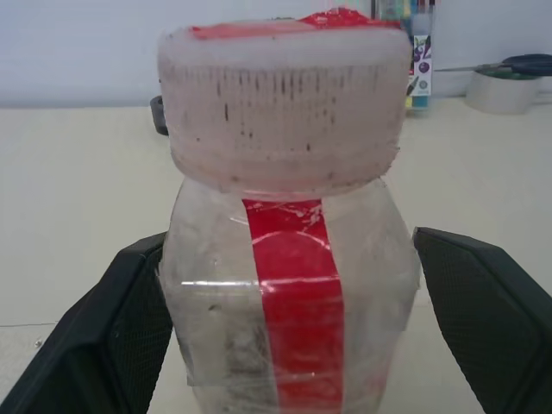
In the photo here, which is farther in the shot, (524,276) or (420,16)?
(420,16)

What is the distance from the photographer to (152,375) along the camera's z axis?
74 millimetres

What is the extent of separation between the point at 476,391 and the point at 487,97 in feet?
1.648

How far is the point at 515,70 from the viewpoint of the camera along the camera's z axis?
0.458 m

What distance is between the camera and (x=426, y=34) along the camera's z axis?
0.431 m

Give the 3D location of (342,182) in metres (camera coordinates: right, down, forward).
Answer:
(0.012, -0.005, 0.063)

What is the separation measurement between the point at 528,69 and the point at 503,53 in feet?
0.178

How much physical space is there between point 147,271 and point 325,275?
3.8cm

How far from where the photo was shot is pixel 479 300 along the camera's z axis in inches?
2.78

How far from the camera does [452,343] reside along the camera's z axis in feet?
0.266

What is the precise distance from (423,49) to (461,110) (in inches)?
4.23

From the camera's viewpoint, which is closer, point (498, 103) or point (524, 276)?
point (524, 276)

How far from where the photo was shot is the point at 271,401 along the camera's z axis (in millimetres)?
76

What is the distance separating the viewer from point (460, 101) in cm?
50.3

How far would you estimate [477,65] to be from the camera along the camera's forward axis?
49.3cm

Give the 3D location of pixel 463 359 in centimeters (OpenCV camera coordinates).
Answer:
(4.2, 3.4, 7.6)

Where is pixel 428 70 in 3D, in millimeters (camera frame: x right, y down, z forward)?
(195, -179, 434)

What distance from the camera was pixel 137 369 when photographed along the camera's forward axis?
67 millimetres

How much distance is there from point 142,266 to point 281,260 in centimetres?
3.1

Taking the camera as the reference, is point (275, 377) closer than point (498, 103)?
Yes
